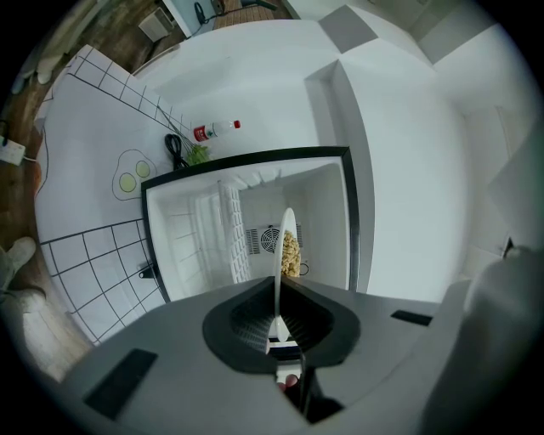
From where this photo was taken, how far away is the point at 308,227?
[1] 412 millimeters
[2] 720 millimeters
1
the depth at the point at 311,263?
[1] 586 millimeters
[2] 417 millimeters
2
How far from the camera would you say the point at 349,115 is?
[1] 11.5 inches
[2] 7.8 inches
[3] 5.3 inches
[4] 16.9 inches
4
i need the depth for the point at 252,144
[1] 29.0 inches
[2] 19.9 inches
2
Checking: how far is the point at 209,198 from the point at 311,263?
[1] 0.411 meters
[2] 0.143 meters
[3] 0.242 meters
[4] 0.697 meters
1
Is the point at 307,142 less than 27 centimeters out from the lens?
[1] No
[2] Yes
1
